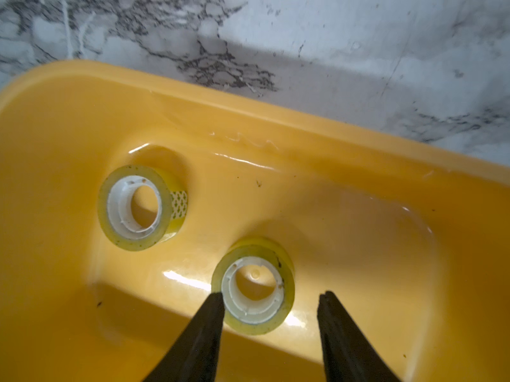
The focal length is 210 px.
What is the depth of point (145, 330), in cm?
14.6
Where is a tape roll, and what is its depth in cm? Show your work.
Position in the image: (128, 235)
Endpoints: (133, 250), (150, 167)
Apparent span = sqrt((150 - 133)**2 + (250 - 167)**2) = 85 px
Physical span ~ 4.7 cm
Distance = focal length * physical span / apparent span = 210 * 4.7 / 85 = 11.6 cm
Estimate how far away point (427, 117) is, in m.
0.134
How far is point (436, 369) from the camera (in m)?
0.124
